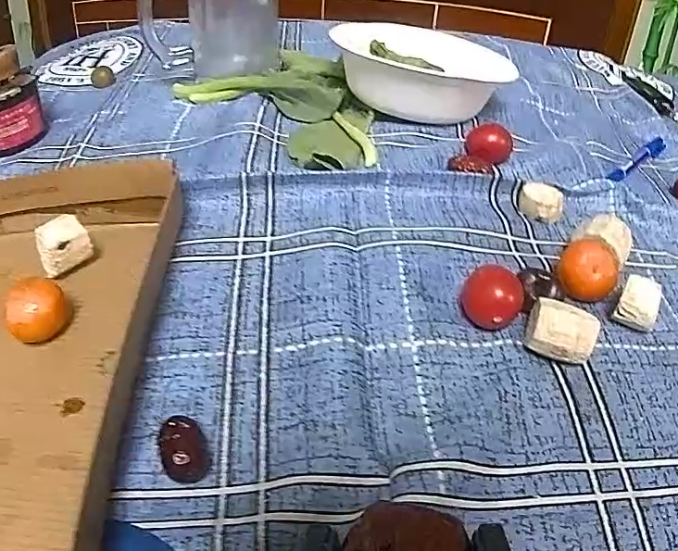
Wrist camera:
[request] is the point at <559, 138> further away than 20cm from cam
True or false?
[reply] true
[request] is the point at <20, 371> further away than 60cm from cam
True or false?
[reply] false
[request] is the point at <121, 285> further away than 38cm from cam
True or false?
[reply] false
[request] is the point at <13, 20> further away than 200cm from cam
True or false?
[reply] false
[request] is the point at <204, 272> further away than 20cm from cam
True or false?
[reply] true
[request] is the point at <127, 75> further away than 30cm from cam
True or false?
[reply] true
